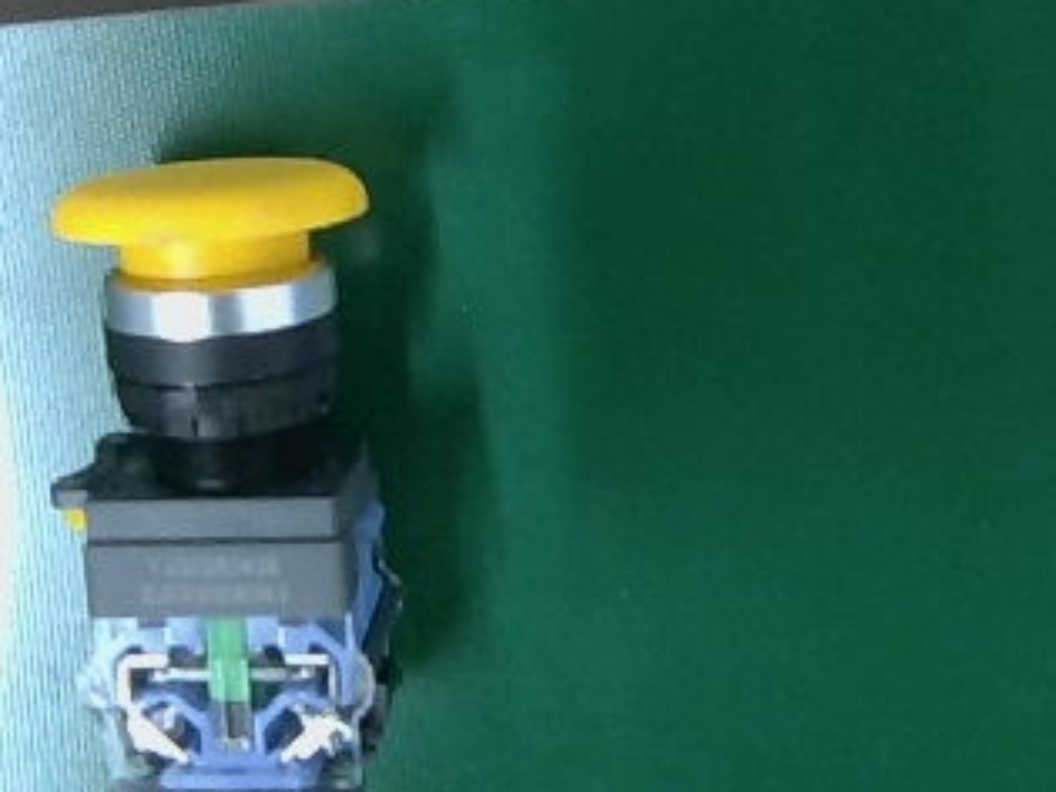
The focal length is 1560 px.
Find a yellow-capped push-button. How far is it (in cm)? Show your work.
Position in the image: (219, 223)
Edges: (55, 223), (340, 223)
Apparent size = 340 - 55 = 285 px
True size ≈ 3.5 cm
Distance from the camera = focal length × true size / apparent size = 1560 × 3.5 / 285 = 19.2 cm
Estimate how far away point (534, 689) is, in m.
0.218
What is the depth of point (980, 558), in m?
0.212
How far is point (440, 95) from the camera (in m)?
0.210
